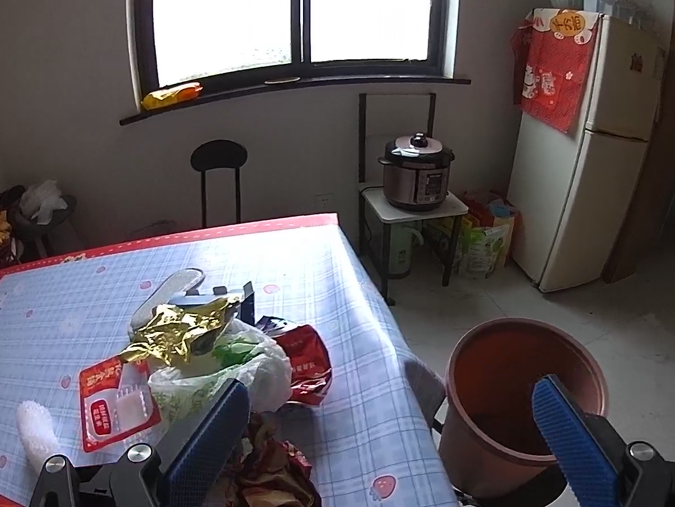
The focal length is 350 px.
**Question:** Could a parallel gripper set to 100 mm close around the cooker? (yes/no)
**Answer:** no

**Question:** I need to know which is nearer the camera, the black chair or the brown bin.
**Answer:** the brown bin

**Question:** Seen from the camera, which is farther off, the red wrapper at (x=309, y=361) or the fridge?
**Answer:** the fridge

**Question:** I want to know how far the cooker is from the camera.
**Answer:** approximately 1289 mm

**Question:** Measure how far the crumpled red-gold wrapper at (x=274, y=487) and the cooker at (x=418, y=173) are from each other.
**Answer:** approximately 1194 mm

